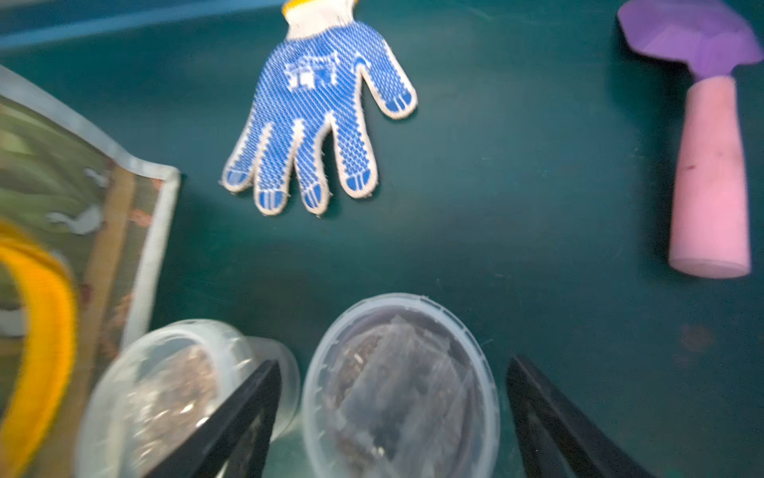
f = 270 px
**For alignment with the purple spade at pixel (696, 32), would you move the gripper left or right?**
Confirmed: right.

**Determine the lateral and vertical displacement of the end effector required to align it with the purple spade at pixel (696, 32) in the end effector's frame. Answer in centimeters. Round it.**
The in-plane displacement from the gripper axis to the purple spade at pixel (696, 32) amounts to 20 cm to the right and 12 cm up.

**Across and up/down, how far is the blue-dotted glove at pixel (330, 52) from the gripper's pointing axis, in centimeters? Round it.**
Move the gripper 5 cm to the left and 11 cm up.

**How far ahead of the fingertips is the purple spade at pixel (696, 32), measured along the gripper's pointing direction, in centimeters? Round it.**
Estimated 15 cm.

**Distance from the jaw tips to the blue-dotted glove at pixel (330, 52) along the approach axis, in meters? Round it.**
Close to 0.23 m.

